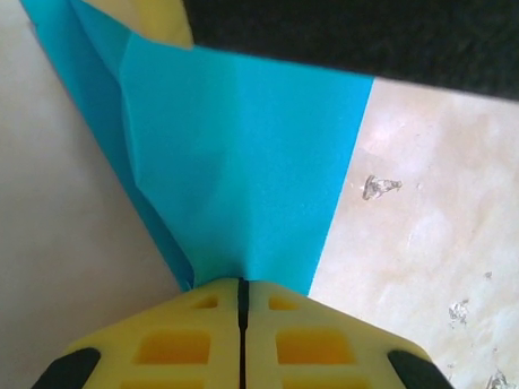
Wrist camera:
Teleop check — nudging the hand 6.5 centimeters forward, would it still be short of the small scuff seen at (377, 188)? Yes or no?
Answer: no
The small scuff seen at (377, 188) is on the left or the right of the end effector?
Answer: The small scuff seen at (377, 188)? right.
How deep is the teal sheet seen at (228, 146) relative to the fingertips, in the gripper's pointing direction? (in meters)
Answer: 0.010 meters along the approach axis.
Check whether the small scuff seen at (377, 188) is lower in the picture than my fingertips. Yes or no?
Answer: No.
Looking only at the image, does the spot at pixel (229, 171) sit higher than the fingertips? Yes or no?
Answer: Yes.
